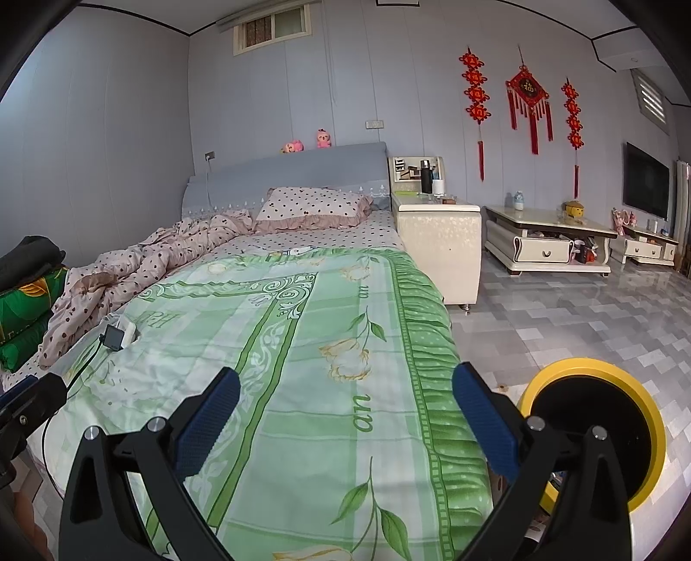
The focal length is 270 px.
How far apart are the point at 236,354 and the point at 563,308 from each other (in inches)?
73.34

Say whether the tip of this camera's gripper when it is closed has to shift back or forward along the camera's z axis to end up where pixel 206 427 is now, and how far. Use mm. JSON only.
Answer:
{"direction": "back", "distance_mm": 51}

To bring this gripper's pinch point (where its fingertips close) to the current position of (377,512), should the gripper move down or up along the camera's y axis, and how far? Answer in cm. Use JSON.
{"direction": "down", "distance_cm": 17.1}

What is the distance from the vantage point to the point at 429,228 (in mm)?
1286

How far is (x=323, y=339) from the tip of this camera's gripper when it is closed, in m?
0.367

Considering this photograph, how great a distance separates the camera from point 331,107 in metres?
2.003

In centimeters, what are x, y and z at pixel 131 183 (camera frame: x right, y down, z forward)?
(-177.6, -92.2, 153.1)

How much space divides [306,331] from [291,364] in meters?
0.099

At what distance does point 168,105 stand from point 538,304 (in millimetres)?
3657

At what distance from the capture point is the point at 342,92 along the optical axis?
6.310 feet

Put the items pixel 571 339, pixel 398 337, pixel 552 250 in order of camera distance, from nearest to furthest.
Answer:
pixel 398 337 → pixel 571 339 → pixel 552 250

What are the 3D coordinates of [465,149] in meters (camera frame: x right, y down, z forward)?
(1.116, -1.341, 2.013)

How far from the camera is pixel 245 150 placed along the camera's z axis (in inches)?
88.95

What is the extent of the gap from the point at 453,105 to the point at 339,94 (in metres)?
1.056

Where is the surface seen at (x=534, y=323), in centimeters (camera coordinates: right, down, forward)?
(109.1, 16.6, 124.3)

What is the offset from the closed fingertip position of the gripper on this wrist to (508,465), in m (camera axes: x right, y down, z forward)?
(0.049, 0.016, -0.072)

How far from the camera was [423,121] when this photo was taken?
6.421 feet

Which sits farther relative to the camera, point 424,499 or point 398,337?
point 398,337

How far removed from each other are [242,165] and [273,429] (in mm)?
2530

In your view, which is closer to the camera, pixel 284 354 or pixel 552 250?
pixel 284 354

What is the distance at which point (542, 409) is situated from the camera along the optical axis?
0.281 m

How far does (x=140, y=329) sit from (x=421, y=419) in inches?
29.42

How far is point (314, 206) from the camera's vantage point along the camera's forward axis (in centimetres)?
173.5

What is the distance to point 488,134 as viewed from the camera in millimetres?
1897

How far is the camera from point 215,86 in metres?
1.926

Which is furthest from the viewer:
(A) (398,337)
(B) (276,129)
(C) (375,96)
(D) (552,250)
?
(B) (276,129)

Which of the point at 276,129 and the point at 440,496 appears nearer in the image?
the point at 440,496
